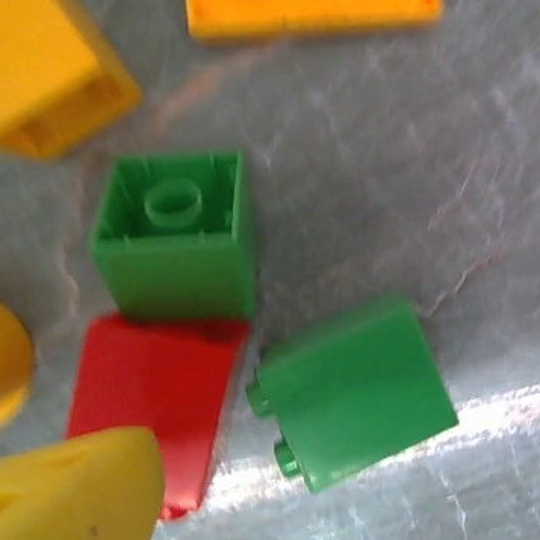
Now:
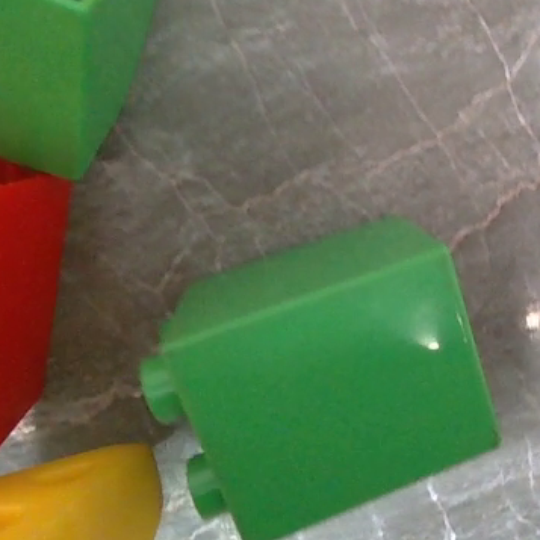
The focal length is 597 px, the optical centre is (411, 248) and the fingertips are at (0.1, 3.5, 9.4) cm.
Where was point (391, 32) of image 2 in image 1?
[379, 177]
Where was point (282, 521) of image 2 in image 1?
[329, 475]
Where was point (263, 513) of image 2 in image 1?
[318, 471]
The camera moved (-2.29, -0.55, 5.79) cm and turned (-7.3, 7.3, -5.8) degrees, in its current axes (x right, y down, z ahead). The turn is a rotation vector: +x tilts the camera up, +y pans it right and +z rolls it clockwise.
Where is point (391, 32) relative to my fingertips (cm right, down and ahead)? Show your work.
In image 1: (379, 177)
Lens distortion: small
Corrected for the turn = (379, 177) rotated by (7.3, -7.3, 5.8) degrees = (312, 90)
Disparity in x = 312 − 391 = -79 px
Pixels from centre = 312 − 411 = -99 px
Depth = (focal length × move right − pixels from centre × move ahead) / disparity = (597 × (-2.29) − (-99) × 5.79) / (-79) = (-1367.13 − (-573.21)) / (-79) = -793.92 / (-79) = 10.0 cm
Right of the camera = (x − centre x) × depth / focal length = (391 − 411) × 10.0 / 597 = -0.3 cm
Down from the camera = (y − centre y) × depth / focal length = (32 − 248) × 10.0 / 597 = -3.6 cm
From the fingertips = (right, down, depth) − fingertips = (-0.3, -3.6, 10.0) − (0.1, 3.5, 9.4) = (-0.4, -7.1, 0.6) cm
Between the fingers? no
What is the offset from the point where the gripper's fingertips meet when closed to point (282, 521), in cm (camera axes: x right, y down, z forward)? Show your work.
In image 1: (329, 475)
Lens distortion: small
Corrected for the turn = (329, 475) rotated by (7.3, -7.3, 5.8) degrees = (236, 384)
Disparity in y = 384 − 521 = -137 px
Pixels from centre = 384 − 248 = 136 px
Depth = (focal length × move down − pixels from centre × move ahead) / disparity = (597 × (-0.55) − 136 × 5.79) / (-137) = (-328.35 − 787.44) / (-137) = -1115.79 / (-137) = 8.1 cm
Right of the camera = (x − centre x) × depth / focal length = (282 − 411) × 8.1 / 597 = -1.8 cm
Down from the camera = (y − centre y) × depth / focal length = (521 − 248) × 8.1 / 597 = 3.7 cm
From the fingertips = (right, down, depth) − fingertips = (-1.8, 3.7, 8.1) − (0.1, 3.5, 9.4) = (-1.9, 0.2, -1.3) cm
Between the fingers? yes
